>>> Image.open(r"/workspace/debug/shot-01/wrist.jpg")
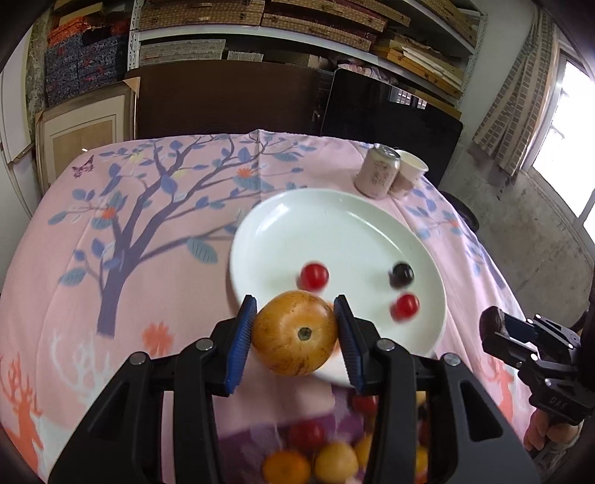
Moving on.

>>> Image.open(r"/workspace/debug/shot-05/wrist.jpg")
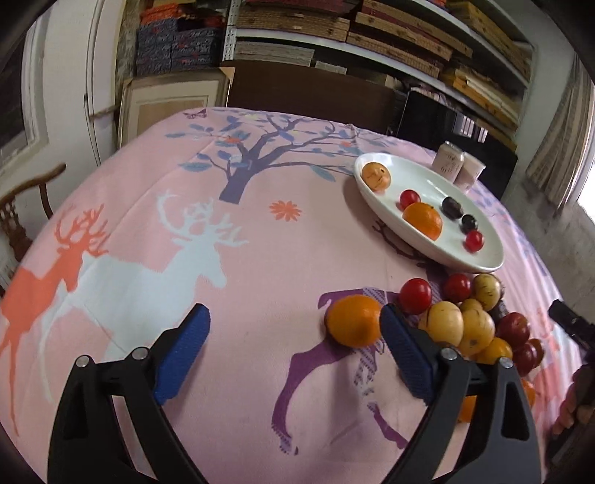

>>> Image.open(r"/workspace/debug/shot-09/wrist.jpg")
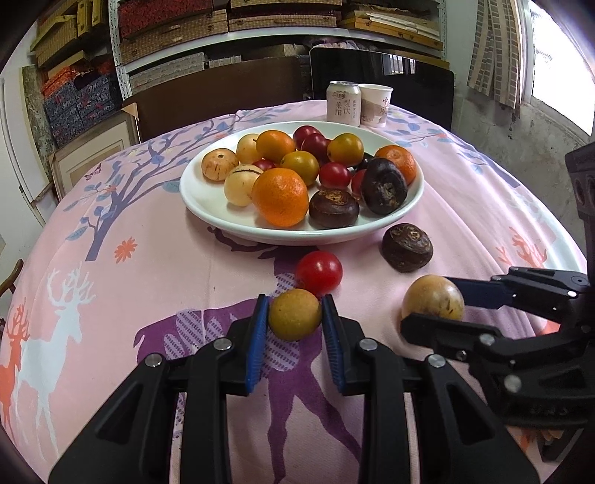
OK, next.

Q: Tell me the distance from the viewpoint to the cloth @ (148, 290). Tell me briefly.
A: Estimated at 16.0 cm.
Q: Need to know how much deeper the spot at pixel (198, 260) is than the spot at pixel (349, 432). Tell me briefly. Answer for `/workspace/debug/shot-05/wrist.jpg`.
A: 7.1 cm.
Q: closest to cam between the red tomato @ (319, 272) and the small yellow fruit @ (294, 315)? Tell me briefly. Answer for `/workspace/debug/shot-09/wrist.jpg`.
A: The small yellow fruit is closer to the camera.
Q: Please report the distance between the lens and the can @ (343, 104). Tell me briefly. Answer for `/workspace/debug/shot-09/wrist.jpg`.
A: Depth: 34.4 cm.
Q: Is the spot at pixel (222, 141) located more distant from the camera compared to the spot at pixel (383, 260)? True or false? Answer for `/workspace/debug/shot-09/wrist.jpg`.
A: True
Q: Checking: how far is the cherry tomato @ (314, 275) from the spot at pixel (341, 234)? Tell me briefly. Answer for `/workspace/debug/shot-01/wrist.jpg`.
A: Somewhere around 10.4 cm.
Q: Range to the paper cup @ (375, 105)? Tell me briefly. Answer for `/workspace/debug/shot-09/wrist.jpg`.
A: I'd say 35.4 cm.
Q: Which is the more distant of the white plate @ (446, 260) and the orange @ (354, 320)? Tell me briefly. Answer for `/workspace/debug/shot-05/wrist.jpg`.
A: The white plate is farther.
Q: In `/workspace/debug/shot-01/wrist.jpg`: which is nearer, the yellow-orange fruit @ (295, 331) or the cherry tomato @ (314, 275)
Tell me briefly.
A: I'd say the yellow-orange fruit.
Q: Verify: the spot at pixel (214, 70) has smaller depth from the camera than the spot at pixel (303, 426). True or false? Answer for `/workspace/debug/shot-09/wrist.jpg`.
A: False
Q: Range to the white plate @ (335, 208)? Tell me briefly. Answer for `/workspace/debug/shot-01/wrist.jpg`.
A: The white plate @ (335, 208) sits about 32.2 cm away.
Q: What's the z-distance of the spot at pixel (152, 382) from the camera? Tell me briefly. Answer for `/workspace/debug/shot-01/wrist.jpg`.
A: Its depth is about 6.0 cm.
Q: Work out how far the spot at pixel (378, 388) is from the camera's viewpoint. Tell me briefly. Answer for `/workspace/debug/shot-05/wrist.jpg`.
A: 12.5 cm, roughly.
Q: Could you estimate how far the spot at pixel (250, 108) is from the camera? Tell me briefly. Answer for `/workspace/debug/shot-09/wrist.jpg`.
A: 95.7 cm, roughly.
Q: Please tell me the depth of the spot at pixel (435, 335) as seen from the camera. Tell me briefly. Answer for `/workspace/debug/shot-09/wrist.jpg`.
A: Approximately 9.0 cm.
